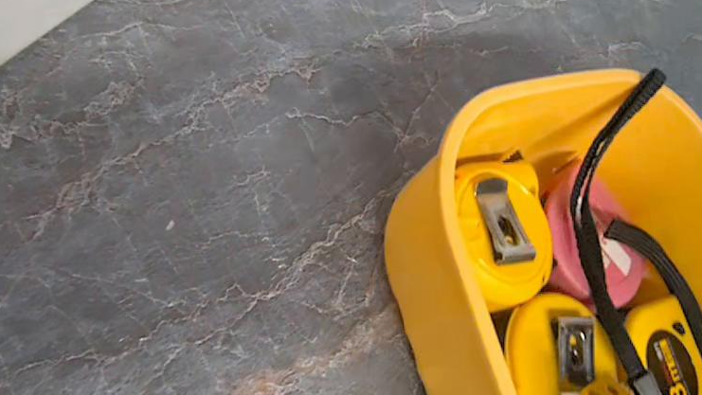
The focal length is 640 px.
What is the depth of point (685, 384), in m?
0.267
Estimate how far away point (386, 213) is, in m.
0.278
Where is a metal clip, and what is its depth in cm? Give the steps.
Pixel: (514, 250)
Edges: (491, 177), (517, 262)
Span in the image = sqrt((517 - 491)^2 + (262 - 177)^2) = 89 px
Real span: about 3.6 cm
Depth = focal length * real span / span in the image = 640 * 3.6 / 89 = 25.9 cm
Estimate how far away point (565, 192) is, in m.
0.289
